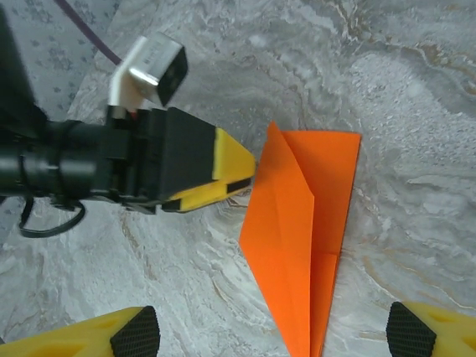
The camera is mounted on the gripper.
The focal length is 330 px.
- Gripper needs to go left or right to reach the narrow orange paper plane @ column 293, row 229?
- right
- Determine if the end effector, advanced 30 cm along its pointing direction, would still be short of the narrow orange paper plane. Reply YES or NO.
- NO
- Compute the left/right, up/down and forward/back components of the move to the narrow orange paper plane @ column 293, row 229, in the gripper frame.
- right 1.7 cm, down 5.1 cm, forward 13.5 cm
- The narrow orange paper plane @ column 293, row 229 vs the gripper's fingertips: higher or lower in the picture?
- higher
